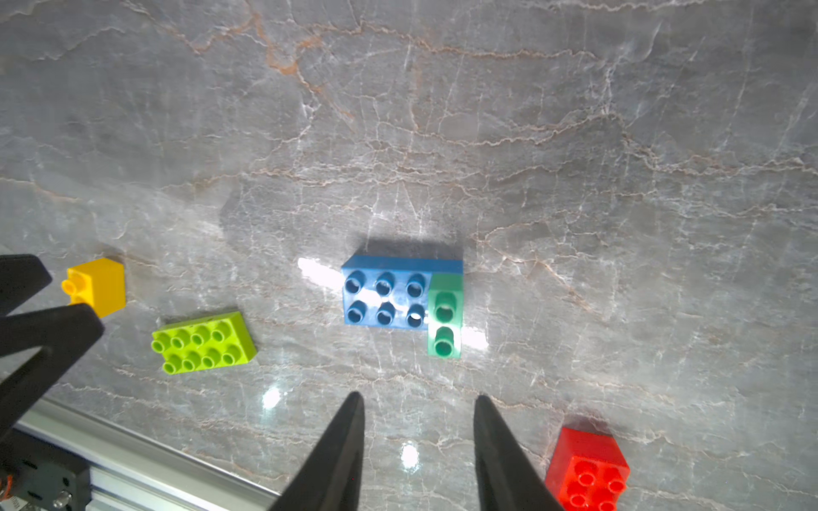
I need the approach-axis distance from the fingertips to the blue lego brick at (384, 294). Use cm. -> approximately 5.8 cm
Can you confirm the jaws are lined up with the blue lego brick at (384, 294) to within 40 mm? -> yes
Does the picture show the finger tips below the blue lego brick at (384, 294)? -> yes
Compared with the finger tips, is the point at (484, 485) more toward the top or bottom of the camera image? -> bottom
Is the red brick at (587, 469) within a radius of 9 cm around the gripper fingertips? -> no
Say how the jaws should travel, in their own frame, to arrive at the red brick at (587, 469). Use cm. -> right: 9.5 cm / down: 8.9 cm / forward: 3.1 cm
